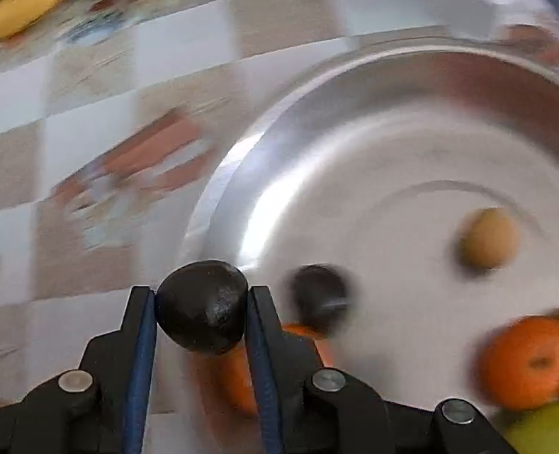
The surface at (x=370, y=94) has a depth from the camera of 19.9 cm.
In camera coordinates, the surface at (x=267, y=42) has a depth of 24.2 cm.
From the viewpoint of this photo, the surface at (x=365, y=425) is 6.9 cm away.
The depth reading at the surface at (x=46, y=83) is 26.1 cm.
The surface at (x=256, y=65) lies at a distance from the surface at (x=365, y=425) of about 21.2 cm.
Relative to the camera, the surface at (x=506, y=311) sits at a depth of 17.4 cm.
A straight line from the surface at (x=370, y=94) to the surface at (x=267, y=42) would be 8.0 cm long.
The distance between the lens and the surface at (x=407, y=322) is 18.0 cm.
